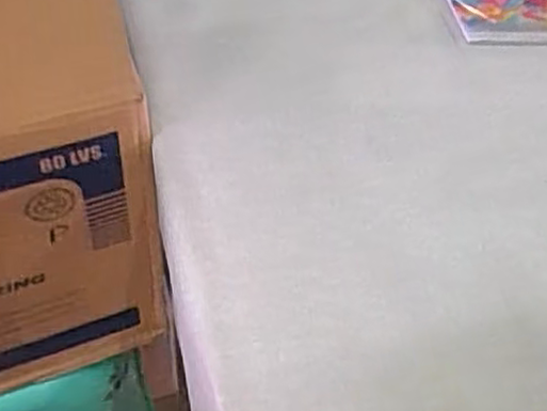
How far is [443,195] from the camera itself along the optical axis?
0.507 m

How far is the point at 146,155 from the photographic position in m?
0.522

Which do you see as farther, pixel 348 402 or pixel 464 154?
pixel 464 154

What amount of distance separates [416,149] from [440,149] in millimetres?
19

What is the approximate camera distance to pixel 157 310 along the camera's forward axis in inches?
26.27

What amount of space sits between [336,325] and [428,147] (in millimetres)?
170

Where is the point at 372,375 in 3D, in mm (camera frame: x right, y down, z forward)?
(57, 94, 417)

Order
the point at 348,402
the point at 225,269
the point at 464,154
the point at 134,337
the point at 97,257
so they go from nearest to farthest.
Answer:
the point at 348,402
the point at 225,269
the point at 464,154
the point at 97,257
the point at 134,337

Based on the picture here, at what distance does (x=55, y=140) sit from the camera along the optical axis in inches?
18.82

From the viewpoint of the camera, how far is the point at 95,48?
46.7 cm

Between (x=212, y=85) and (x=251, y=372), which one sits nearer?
(x=251, y=372)

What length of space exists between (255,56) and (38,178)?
0.200 metres

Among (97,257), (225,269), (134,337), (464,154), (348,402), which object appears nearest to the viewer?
(348,402)

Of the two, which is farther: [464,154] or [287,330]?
[464,154]

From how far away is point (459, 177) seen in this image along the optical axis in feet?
1.693

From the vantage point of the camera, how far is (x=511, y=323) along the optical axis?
1.436 ft

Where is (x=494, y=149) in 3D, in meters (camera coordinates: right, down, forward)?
(0.169, -0.042, 0.534)

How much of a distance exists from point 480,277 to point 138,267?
28.6 cm

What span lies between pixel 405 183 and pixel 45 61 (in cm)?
25.5

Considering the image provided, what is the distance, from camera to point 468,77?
0.584 metres

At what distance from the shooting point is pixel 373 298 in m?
0.452

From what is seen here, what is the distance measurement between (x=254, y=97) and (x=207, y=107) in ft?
0.125

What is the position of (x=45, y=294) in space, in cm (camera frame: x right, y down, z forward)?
(-17.5, 6.6, 59.6)
